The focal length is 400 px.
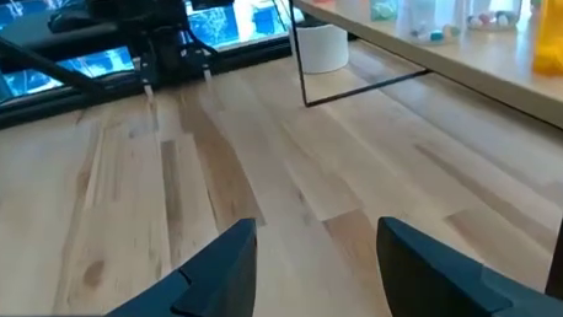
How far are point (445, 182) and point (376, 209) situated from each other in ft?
0.24

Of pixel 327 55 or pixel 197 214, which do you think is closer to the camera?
pixel 197 214

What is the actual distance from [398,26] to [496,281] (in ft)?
0.89

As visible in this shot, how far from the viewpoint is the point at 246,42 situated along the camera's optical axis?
0.78m

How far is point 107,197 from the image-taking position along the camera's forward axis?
1.437 ft

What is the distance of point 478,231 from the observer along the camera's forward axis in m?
0.31

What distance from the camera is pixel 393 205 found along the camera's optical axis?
1.156 feet

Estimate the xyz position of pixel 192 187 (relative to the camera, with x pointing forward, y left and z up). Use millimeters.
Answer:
(428, 96, -31)

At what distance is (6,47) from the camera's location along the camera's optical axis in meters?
0.63

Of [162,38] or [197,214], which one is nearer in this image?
[197,214]

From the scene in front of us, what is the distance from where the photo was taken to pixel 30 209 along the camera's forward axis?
44.1cm

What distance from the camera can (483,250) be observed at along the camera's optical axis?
11.60 inches

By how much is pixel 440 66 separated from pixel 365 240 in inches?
5.88

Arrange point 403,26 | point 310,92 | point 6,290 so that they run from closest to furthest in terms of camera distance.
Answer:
point 403,26 → point 6,290 → point 310,92

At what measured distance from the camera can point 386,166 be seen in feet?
1.33

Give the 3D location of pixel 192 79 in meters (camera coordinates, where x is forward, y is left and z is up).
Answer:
(0.735, 0.164, 0.145)

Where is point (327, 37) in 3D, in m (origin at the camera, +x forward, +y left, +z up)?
(0.632, -0.073, 0.192)

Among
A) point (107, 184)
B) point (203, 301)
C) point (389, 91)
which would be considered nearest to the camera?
point (203, 301)

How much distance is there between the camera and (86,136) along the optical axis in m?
0.59

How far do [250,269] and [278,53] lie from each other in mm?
711

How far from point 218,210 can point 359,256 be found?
14.7cm

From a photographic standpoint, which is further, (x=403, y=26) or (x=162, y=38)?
(x=162, y=38)

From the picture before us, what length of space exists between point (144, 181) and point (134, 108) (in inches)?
9.65
